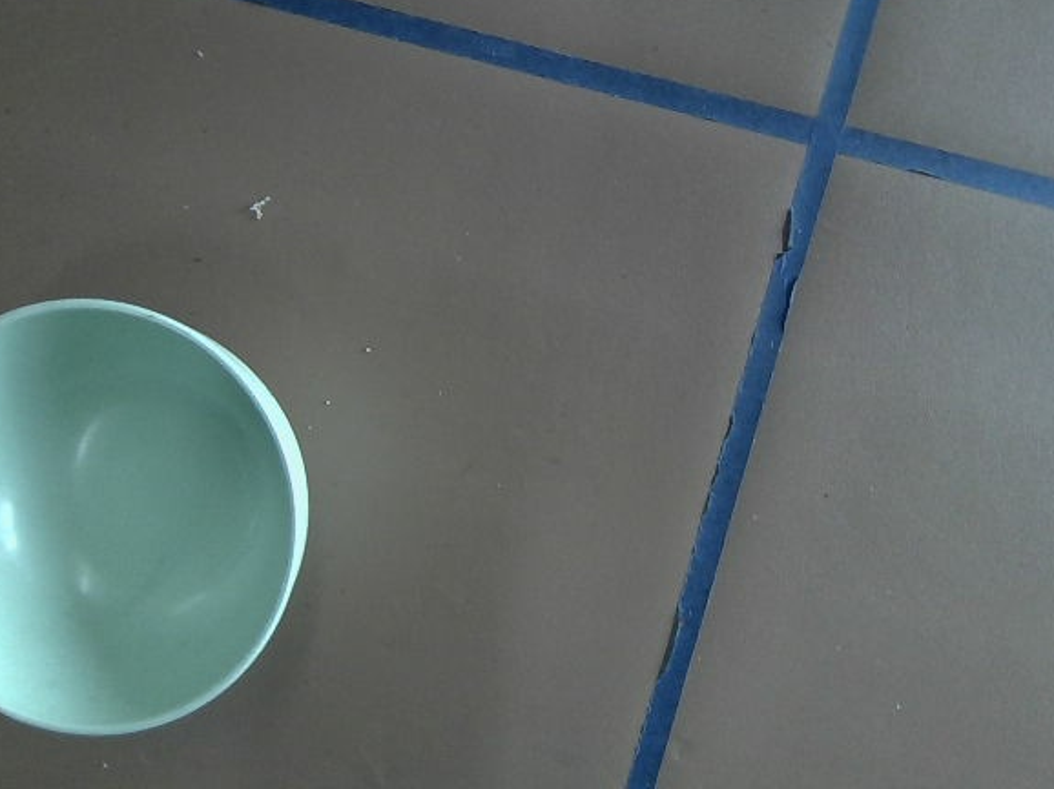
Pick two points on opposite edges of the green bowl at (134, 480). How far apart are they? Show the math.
Actual size ≈ 13.1 cm
Edges: (133, 307), (133, 729)
Size in pixels = 729 − 307 = 422 px
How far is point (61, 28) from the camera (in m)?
0.31
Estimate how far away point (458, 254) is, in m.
0.30
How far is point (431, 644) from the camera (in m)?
0.31
